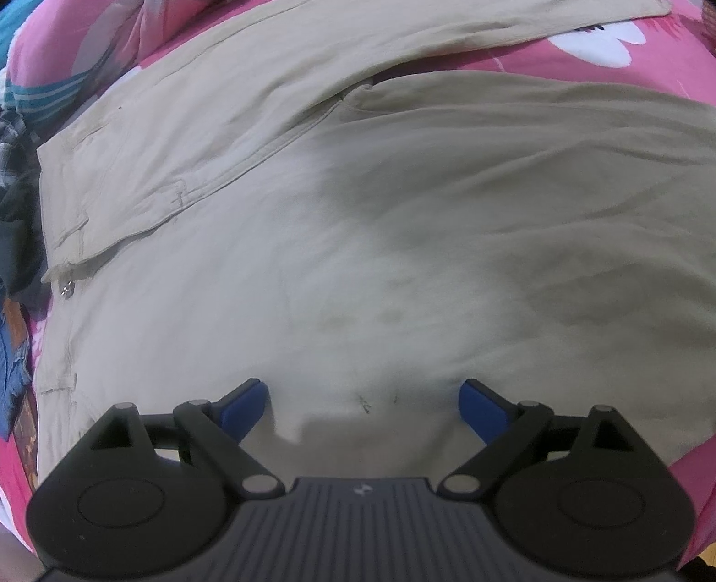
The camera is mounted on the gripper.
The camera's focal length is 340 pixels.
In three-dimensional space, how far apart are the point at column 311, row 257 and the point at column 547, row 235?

11.0 centimeters

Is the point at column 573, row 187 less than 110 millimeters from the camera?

no

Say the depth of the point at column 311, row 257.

16.1 centimeters

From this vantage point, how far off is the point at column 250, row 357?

15.3 centimeters

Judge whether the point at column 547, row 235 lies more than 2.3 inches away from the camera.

yes

